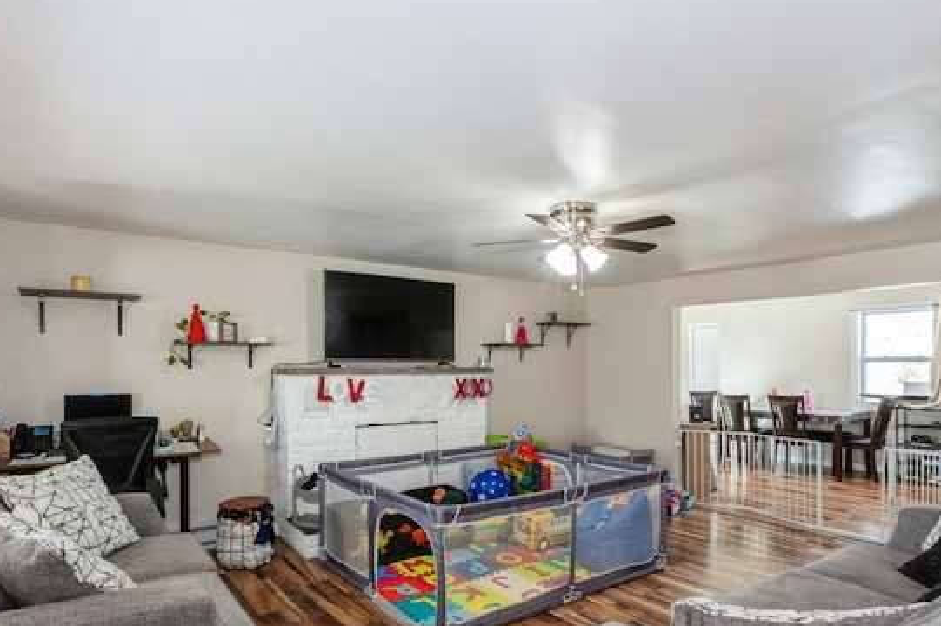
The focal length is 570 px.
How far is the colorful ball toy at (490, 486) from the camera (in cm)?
407.0
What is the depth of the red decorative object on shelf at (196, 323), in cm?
407.8
